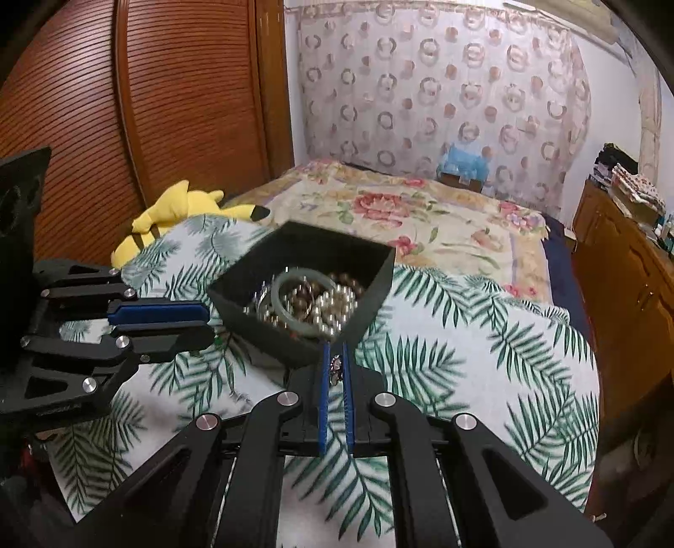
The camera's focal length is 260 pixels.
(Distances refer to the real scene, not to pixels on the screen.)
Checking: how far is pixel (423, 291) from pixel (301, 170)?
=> 125.6 centimeters
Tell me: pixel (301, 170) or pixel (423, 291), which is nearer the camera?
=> Pixel (423, 291)
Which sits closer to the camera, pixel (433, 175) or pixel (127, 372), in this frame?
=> Pixel (127, 372)
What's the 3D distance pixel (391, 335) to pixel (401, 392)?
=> 5.7 centimeters
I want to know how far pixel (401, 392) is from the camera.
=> 19.0 centimeters
